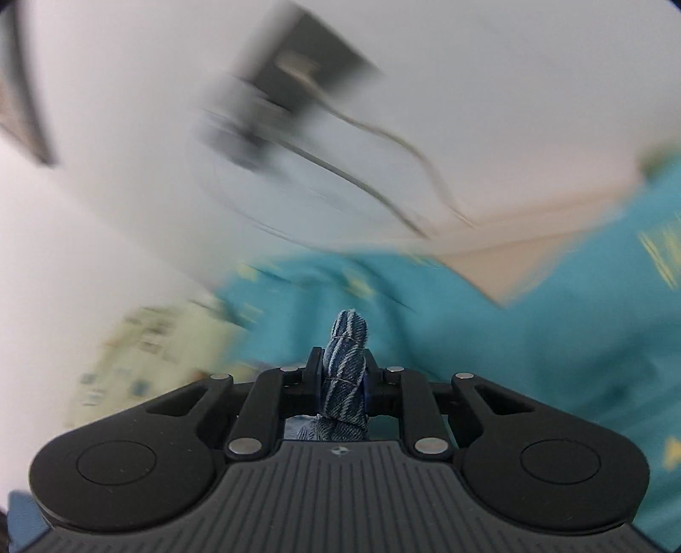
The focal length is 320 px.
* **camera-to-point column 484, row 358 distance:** 18.4 cm
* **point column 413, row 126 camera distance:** 28.3 cm
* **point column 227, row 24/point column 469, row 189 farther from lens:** point column 469, row 189
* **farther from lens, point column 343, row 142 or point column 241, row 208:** point column 241, row 208
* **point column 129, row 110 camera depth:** 36.7 cm
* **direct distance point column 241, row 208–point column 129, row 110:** 27.1 cm
